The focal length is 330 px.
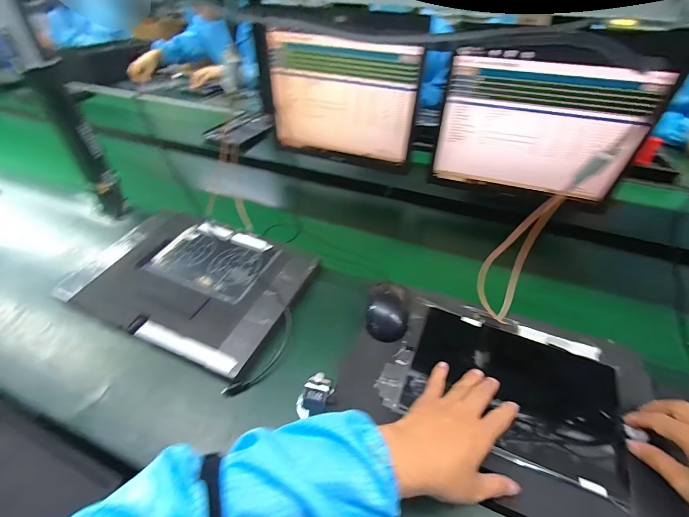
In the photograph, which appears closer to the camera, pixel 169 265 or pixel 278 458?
pixel 278 458

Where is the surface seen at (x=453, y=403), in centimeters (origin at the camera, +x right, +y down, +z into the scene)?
(12.4, 16.5, 37.3)

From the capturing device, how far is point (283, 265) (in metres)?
0.586

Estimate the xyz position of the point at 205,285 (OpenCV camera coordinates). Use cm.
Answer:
(-23.4, 4.6, 55.4)

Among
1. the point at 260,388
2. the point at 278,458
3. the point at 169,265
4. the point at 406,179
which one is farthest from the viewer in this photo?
the point at 406,179

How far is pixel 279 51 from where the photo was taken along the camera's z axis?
0.724 metres

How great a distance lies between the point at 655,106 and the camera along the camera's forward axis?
1.762 ft

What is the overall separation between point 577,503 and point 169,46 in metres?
2.081

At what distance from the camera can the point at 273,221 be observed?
24.91 inches

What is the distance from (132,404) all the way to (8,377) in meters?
0.211

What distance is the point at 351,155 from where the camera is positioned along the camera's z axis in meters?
0.843

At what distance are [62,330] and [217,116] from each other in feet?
3.395

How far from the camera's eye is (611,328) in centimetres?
54.4

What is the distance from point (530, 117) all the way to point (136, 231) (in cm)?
80.6

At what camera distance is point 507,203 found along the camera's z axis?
741mm

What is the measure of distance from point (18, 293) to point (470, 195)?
91.9 cm

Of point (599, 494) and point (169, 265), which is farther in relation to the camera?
point (169, 265)

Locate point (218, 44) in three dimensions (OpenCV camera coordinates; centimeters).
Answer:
(-65.4, -110.9, 170.6)

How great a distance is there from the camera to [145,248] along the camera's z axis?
621mm

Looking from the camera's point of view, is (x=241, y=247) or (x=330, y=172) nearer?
(x=241, y=247)

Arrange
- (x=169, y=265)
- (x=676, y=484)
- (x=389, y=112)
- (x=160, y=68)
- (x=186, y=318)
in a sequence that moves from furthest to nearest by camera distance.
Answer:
1. (x=160, y=68)
2. (x=389, y=112)
3. (x=169, y=265)
4. (x=186, y=318)
5. (x=676, y=484)

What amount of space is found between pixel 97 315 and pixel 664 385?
33.98 inches

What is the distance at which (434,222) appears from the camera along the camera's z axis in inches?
32.92
